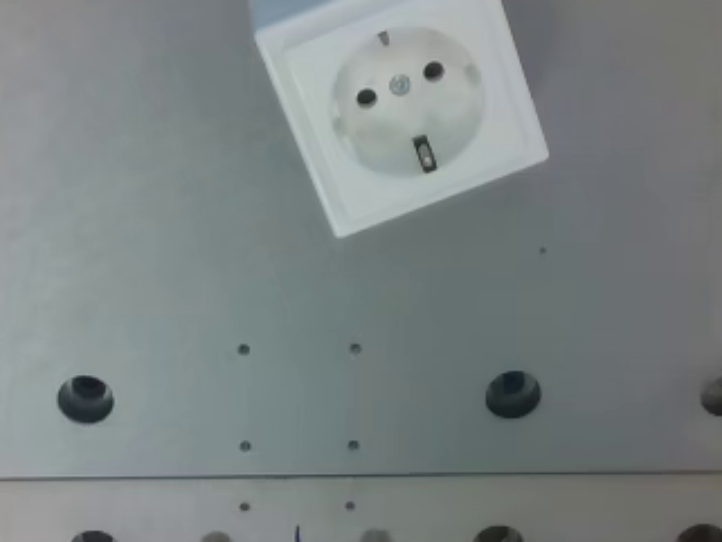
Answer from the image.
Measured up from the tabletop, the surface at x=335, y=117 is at 4.8 centimetres.
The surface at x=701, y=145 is 0.0 centimetres above the tabletop.
